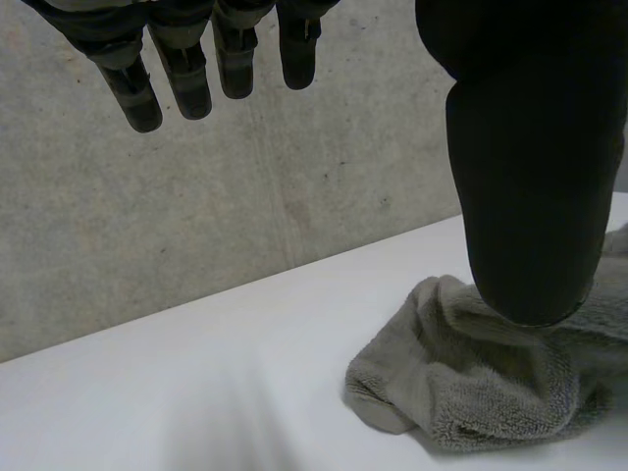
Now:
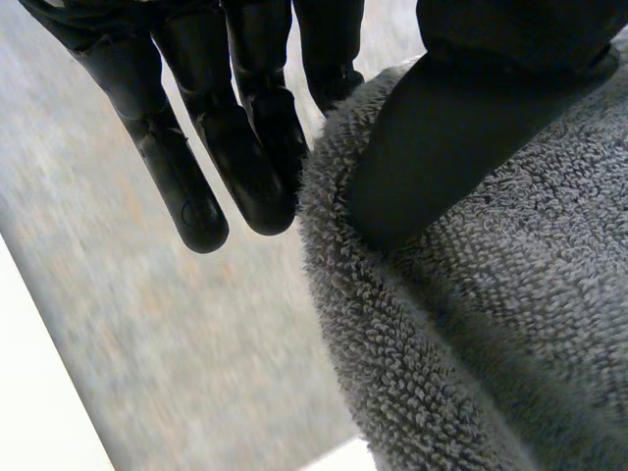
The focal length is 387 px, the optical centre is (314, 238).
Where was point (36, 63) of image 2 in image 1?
out of view
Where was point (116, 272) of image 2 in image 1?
out of view
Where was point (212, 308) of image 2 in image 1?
[43, 102]
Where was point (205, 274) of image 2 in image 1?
[37, 51]
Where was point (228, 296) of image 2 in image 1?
[69, 92]
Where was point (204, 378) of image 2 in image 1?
[21, 190]
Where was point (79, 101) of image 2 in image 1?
out of view
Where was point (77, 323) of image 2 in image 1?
out of view
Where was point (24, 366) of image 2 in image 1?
out of view
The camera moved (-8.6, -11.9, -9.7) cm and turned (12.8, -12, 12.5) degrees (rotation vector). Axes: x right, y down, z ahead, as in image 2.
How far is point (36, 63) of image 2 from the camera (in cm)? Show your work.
Match in image 1: out of view, so can't triangulate
Depth by eye ~ 69.9 cm
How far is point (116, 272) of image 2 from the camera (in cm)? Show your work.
Match in image 1: out of view, so can't triangulate
Depth by eye ~ 70.3 cm
